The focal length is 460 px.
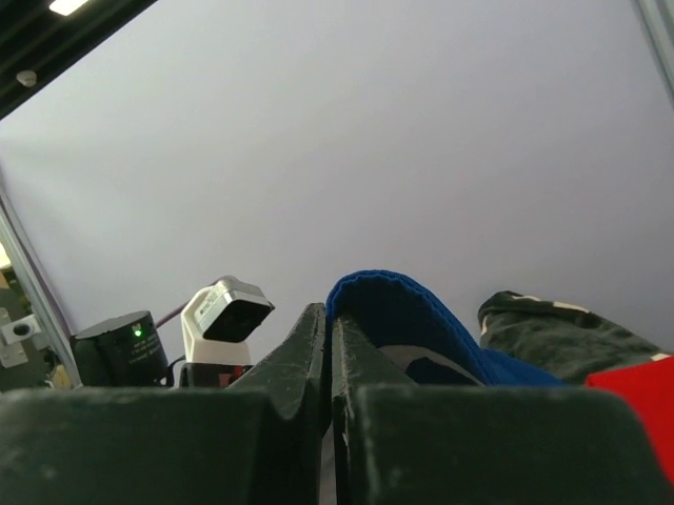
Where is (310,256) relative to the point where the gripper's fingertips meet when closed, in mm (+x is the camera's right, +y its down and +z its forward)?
(-37, -14, 544)

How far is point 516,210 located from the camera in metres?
0.607

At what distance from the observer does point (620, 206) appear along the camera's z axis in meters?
0.574

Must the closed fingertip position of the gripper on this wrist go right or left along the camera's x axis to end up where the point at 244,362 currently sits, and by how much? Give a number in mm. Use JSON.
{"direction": "left", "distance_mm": 65}

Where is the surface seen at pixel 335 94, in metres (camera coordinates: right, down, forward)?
(-0.002, -0.221, 0.637)

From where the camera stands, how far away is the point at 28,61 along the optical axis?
240.8 centimetres

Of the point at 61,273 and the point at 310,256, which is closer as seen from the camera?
the point at 310,256

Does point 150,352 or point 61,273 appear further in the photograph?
point 61,273

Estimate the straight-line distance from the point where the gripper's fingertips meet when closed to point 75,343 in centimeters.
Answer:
27.7

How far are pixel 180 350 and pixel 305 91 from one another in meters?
0.496

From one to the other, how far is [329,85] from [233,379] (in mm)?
457

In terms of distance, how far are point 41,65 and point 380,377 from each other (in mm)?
3076

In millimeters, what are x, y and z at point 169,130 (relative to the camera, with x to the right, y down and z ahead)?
(-263, -191, 714)

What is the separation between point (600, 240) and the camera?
58.6cm

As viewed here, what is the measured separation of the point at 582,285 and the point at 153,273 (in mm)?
662

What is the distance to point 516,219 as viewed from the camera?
609mm

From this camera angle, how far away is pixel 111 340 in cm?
33.2

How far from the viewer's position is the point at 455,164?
615 millimetres

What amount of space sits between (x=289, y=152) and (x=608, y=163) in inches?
16.71

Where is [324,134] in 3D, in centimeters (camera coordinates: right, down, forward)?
(-1.7, -16.9, 65.2)

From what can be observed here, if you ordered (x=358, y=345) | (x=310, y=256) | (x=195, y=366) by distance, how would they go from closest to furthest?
(x=358, y=345) < (x=195, y=366) < (x=310, y=256)

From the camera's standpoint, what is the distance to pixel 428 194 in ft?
2.073

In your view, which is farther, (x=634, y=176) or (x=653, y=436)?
(x=634, y=176)

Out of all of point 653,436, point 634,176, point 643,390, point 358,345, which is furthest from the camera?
point 634,176

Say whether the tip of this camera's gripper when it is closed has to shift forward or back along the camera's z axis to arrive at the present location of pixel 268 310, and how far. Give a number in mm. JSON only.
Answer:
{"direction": "forward", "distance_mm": 190}

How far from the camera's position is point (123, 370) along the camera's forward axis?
1.099 feet

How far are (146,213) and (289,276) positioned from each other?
0.265 meters
